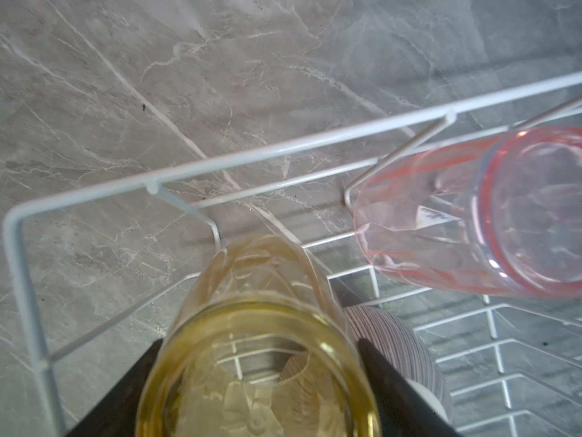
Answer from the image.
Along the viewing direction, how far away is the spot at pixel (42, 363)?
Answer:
Close to 7.1 cm.
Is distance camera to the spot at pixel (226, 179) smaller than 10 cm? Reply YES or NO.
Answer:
NO
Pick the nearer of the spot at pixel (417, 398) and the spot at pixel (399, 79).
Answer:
The closer one is the spot at pixel (417, 398).
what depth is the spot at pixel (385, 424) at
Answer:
Approximately 7.7 cm.
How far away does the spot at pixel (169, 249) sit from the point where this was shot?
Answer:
18.7 cm, roughly.
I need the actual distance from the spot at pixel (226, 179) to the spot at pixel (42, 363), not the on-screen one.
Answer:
Somewhere around 14.6 cm.
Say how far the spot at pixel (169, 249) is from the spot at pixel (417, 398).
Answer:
Close to 17.7 cm.
